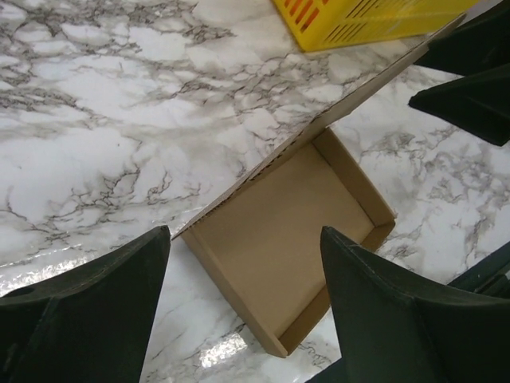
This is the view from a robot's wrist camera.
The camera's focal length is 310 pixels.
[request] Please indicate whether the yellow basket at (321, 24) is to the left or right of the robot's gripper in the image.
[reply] right
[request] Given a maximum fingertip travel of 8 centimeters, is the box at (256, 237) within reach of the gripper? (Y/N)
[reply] N
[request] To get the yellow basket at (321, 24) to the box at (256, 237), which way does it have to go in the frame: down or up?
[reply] down
